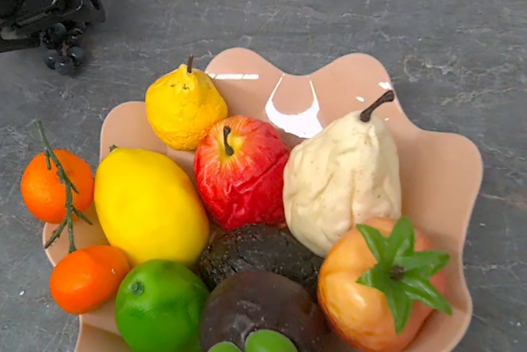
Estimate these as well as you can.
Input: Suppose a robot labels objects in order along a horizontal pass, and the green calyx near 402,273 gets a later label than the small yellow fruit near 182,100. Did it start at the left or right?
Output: left
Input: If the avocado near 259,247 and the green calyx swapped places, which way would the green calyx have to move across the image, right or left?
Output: left
